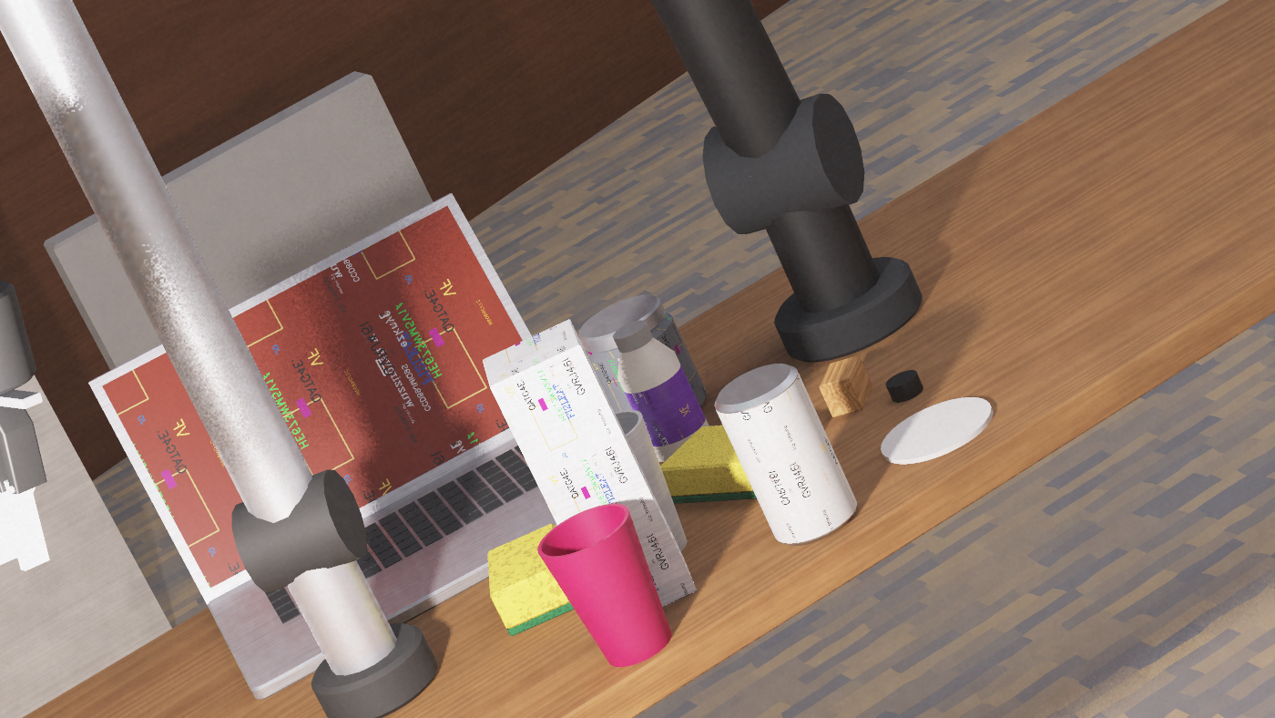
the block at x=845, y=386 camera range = 247cm
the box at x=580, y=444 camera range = 225cm
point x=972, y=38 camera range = 545cm
